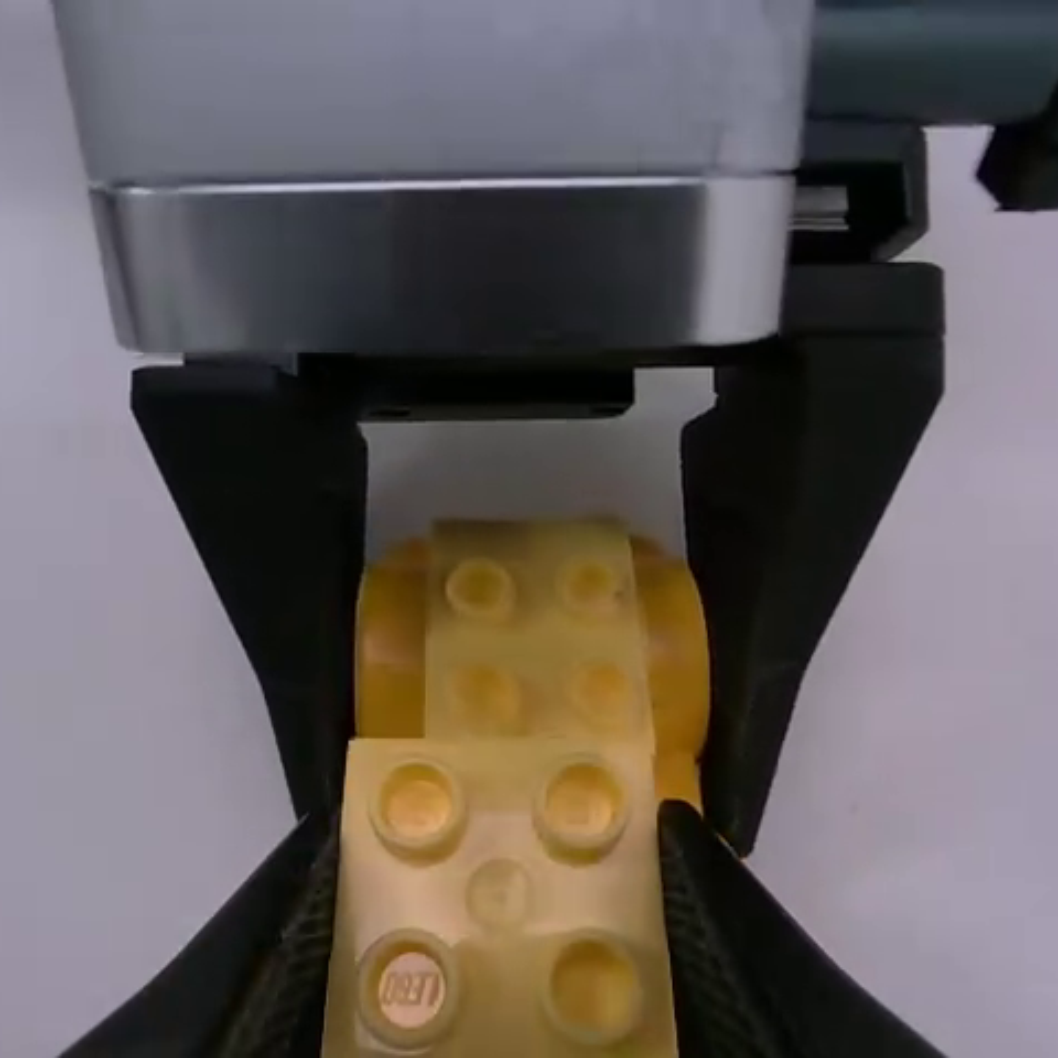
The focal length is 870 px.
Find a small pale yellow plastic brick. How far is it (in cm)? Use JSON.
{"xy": [499, 915], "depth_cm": 8.3}
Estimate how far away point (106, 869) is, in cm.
14.3
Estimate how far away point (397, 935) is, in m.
0.080
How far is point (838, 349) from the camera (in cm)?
10.5
